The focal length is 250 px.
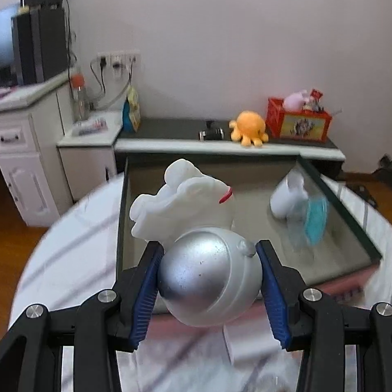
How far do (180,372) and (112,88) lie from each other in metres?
1.40

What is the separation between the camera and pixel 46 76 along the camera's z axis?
3.099 ft

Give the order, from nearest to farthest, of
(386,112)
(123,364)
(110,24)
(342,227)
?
1. (123,364)
2. (342,227)
3. (110,24)
4. (386,112)

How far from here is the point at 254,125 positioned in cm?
113.9

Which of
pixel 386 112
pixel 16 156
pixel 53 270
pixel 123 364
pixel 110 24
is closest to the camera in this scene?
pixel 123 364

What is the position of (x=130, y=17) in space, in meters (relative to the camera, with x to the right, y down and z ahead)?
(-0.358, -0.918, 1.044)

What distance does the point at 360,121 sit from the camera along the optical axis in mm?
1415

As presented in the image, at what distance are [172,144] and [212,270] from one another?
1.10 meters

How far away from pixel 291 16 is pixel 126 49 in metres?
0.92

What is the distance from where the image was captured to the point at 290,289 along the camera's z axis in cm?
7.8

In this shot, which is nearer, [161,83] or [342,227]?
[342,227]

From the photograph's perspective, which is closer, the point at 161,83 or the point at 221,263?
the point at 221,263

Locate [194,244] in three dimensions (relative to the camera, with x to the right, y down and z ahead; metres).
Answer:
(-0.001, 0.019, 0.097)

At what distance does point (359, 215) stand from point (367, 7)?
1489mm

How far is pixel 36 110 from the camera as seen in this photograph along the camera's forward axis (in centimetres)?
87.0

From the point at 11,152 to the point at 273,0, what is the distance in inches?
58.96

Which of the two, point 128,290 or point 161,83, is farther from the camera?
point 161,83

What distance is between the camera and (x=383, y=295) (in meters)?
0.24

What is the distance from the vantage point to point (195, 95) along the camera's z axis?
133.5cm

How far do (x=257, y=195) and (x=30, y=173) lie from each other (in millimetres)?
1066

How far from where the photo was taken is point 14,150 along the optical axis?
91.0cm

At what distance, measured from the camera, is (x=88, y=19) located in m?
1.02

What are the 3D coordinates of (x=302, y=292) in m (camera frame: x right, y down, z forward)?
(0.035, 0.033, 0.075)
